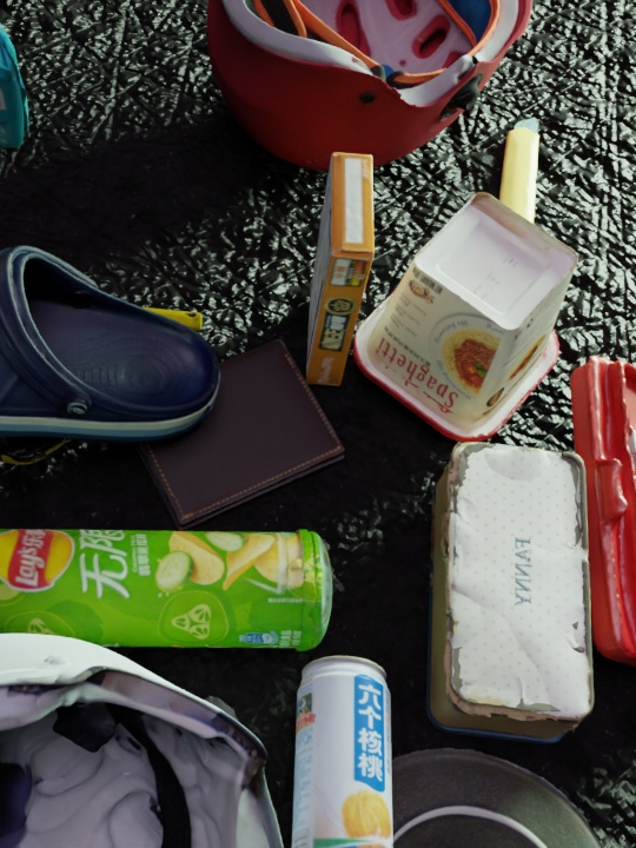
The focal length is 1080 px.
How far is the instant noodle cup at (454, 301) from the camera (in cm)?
69.2
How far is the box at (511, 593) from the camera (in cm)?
64.3
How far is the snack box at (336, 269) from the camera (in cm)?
68.2
